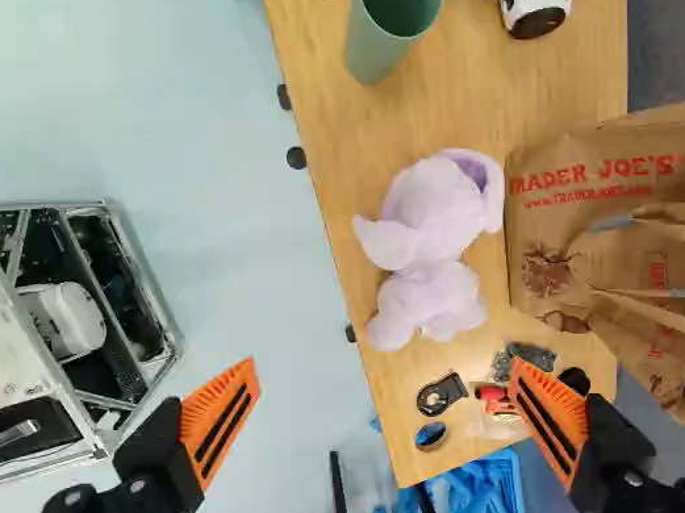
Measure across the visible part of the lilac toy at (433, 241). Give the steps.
Actual size ≈ 26.0 cm
Edges: (423, 158), (445, 341)
Size in pixels = √((445 - 423)² + (341 - 158)²) = 184 px
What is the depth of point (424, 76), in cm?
44.6
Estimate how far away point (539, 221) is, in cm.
49.8
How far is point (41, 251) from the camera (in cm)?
67.5
